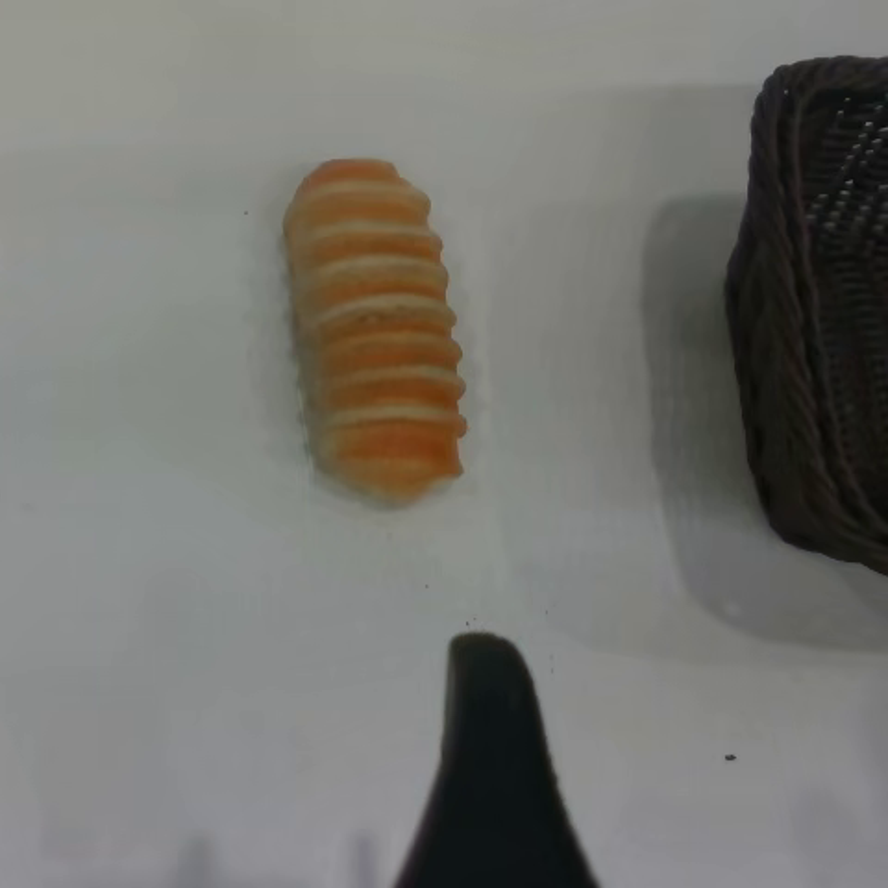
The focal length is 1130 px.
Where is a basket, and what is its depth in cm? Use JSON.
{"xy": [807, 269], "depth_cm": 39.2}
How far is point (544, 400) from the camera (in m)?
0.47
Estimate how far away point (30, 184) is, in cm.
49.7
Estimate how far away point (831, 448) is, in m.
0.37
